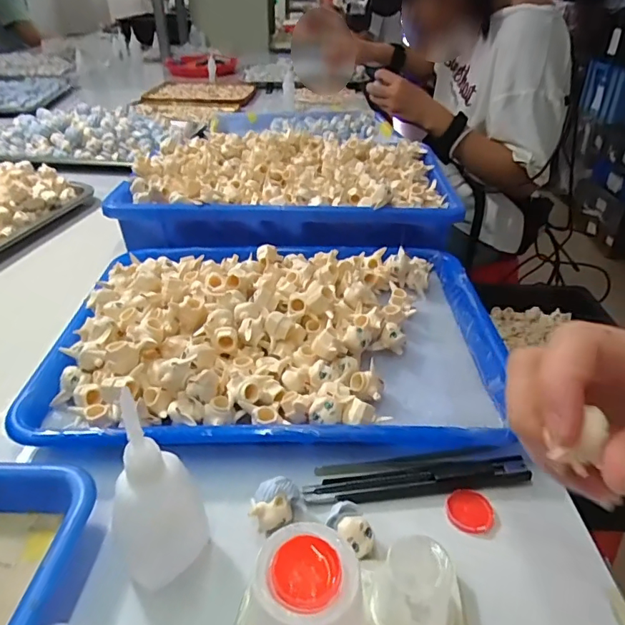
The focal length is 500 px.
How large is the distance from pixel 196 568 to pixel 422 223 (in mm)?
370

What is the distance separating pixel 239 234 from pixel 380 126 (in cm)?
48.8

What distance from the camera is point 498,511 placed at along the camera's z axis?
282mm

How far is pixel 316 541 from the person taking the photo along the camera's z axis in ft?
0.63

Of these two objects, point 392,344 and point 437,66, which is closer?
point 392,344

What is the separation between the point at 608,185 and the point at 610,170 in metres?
0.07

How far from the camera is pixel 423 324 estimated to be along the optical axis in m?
0.42

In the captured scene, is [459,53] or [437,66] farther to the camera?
[437,66]

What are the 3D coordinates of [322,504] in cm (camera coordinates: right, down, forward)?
(0.6, 11.0, 28.4)

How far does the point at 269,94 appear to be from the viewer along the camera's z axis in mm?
1234

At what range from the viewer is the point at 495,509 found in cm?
28.3

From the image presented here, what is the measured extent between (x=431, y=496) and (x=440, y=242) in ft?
0.96

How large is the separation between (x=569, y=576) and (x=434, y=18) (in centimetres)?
96.9

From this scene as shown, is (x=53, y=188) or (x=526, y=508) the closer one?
(x=526, y=508)

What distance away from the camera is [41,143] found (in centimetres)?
77.3

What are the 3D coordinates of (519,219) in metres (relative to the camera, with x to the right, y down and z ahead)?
(0.428, -0.191, 1.025)

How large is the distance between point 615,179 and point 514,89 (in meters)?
1.48

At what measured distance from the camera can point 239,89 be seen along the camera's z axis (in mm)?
1181

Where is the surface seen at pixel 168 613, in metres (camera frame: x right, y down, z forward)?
(-0.069, 0.144, 0.238)

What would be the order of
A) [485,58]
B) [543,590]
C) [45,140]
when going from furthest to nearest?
[485,58] → [45,140] → [543,590]

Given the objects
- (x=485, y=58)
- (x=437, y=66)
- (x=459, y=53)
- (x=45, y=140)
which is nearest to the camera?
(x=45, y=140)

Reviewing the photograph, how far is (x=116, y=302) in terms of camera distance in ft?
1.26

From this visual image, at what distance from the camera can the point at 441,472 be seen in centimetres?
29.5
